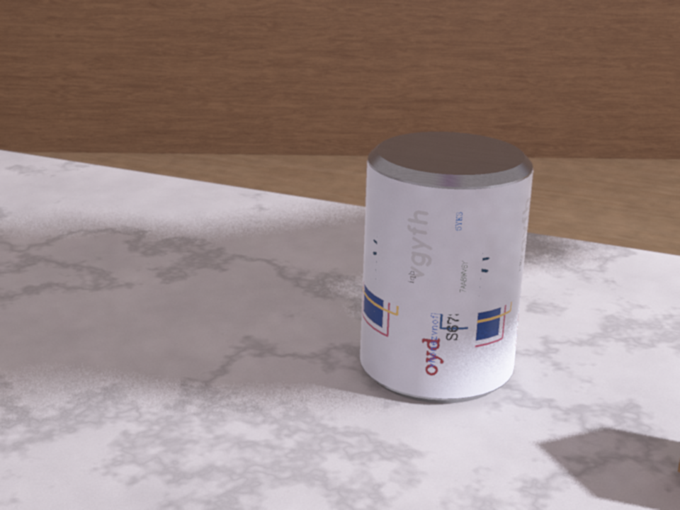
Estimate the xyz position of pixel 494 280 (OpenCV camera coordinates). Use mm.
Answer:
(68, 11, 469)

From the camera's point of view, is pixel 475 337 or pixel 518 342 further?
pixel 518 342

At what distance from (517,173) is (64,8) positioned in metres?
3.439

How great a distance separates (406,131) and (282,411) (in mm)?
3436

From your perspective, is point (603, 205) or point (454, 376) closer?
point (454, 376)

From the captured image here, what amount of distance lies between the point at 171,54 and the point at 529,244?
126.08 inches

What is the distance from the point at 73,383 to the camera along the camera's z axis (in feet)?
1.638

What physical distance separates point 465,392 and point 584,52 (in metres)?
3.486

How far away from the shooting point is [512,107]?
151.62 inches

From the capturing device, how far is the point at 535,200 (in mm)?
3494

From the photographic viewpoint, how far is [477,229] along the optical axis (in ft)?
1.495

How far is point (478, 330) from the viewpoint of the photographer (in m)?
0.475

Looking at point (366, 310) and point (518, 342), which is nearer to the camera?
point (366, 310)

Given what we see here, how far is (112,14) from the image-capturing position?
3.661 m

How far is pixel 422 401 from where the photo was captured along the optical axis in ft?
1.614

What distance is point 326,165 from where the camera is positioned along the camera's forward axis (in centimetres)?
378.0

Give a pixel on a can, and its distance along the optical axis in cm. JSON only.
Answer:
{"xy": [443, 264], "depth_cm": 46.0}

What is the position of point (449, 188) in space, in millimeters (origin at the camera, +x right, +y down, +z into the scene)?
(46, -28, 447)
